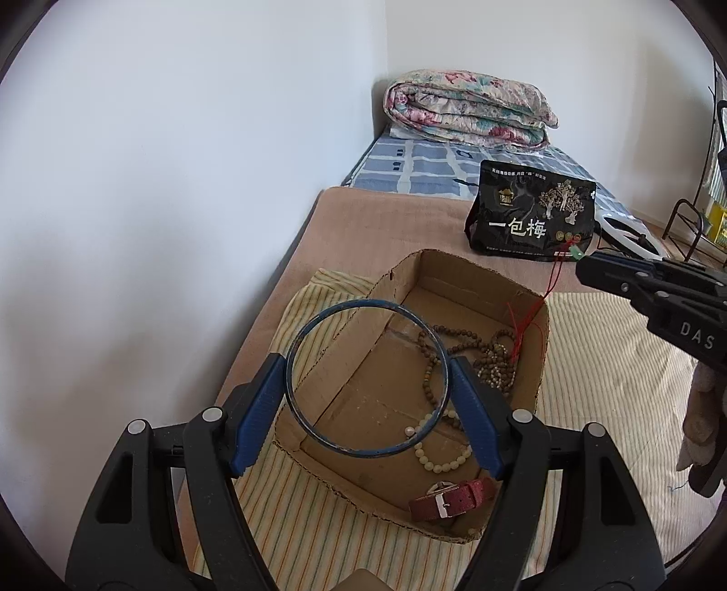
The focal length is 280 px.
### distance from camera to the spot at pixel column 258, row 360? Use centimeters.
29.0 centimeters

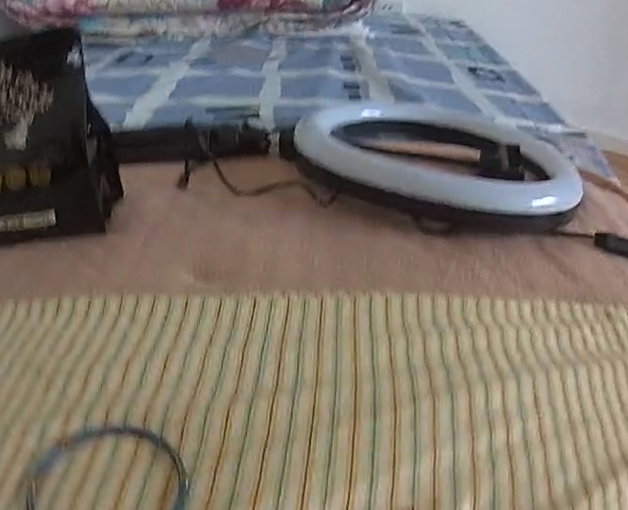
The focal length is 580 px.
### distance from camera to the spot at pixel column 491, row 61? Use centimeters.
102.4 centimeters

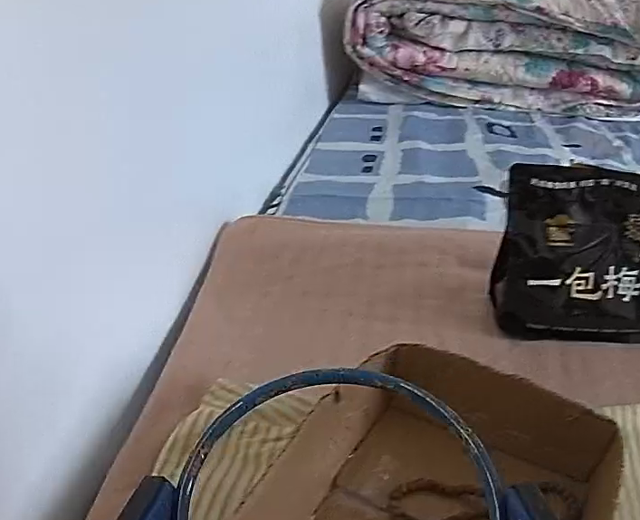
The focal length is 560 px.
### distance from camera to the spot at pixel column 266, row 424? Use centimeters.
38.5 centimeters

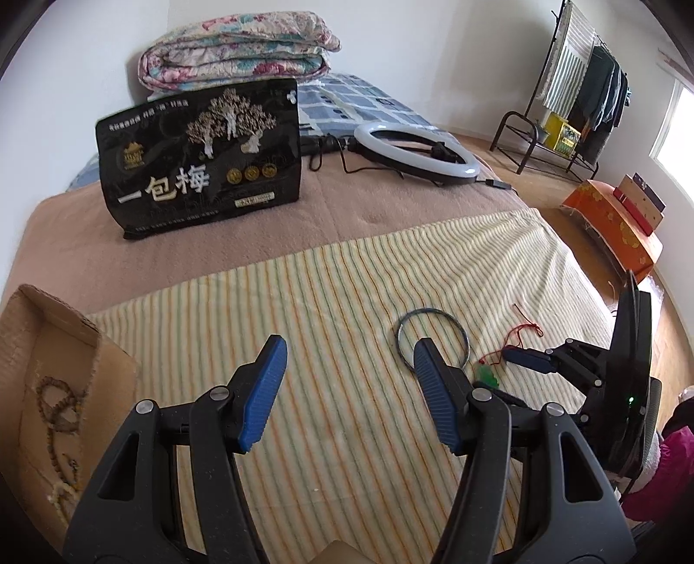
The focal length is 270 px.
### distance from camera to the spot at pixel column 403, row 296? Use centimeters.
24.7 centimeters

